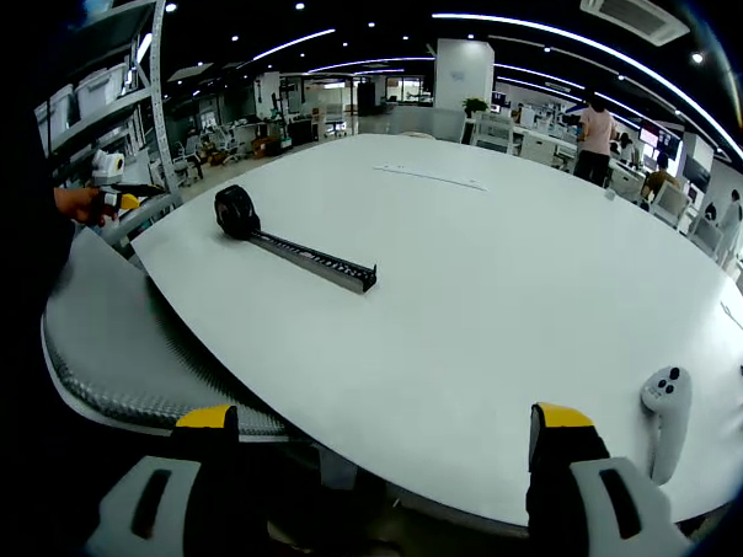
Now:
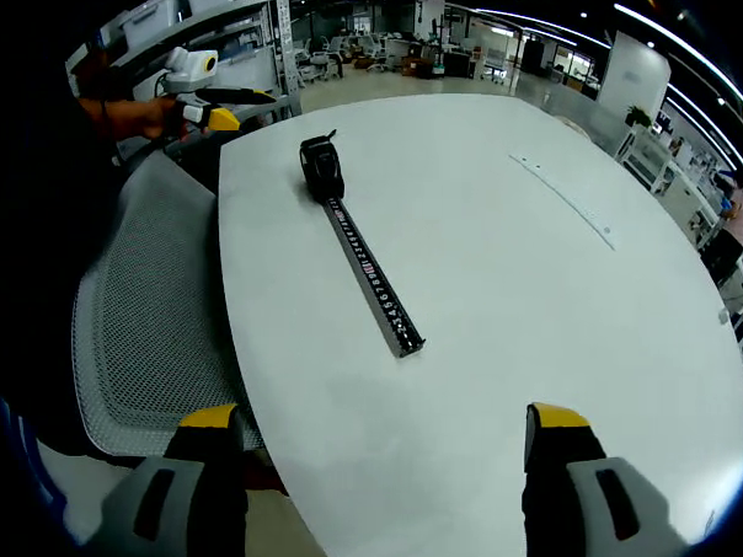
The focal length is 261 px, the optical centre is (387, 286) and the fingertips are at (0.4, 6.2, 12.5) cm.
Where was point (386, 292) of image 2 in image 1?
[328, 259]
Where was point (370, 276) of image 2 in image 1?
[310, 257]
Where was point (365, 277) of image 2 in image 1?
[306, 260]
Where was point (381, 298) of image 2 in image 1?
[327, 264]
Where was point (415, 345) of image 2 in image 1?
[371, 276]
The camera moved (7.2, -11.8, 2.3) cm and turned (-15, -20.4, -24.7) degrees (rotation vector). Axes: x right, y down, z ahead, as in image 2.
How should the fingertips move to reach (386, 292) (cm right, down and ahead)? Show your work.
Same point in image 1: (328, 259)
Lens distortion: small
Without the rotation = (328, 259) rotated by (15, 20.4, 24.7) degrees = (452, 185)
Parallax in y = 185 − 292 = -107 px
Pixels from centre = 185 − 286 = -101 px
Depth = (focal length × move down − pixels from centre × move ahead) / parallax = (261 × (-11.8) − (-101) × 2.3) / (-107) = (-3079.8 − (-232.3)) / (-107) = -2847.5 / (-107) = 26.6 cm
Right of the camera ≈ 0.0 cm
Down from the camera ≈ 0.5 cm
From the fingertips = (right, down, depth) − fingertips = (0.0, 0.5, 26.6) − (0.4, 6.2, 12.5) = (-0.4, -5.7, 14.1) cm
Would the fingertips close on that exact spot? no
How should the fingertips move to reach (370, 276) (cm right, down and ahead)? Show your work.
Same point in image 1: (310, 257)
Lens distortion: small
Without the rotation = (310, 257) rotated by (15, 20.4, 24.7) degrees = (436, 176)
Parallax in y = 176 − 276 = -100 px
Pixels from centre = 176 − 286 = -110 px
Depth = (focal length × move down − pixels from centre × move ahead) / parallax = (261 × (-11.8) − (-110) × 2.3) / (-100) = (-3079.8 − (-253)) / (-100) = -2826.8 / (-100) = 28.3 cm
Right of the camera = (x − centre x) × depth / focal length = (370 − 387) × 28.3 / 261 = -1.8 cm
Down from the camera = (y − centre y) × depth / focal length = (276 − 286) × 28.3 / 261 = -1.1 cm
From the fingertips = (right, down, depth) − fingertips = (-1.8, -1.1, 28.3) − (0.4, 6.2, 12.5) = (-2.2, -7.3, 15.8) cm
Would the fingertips close on that exact spot? no
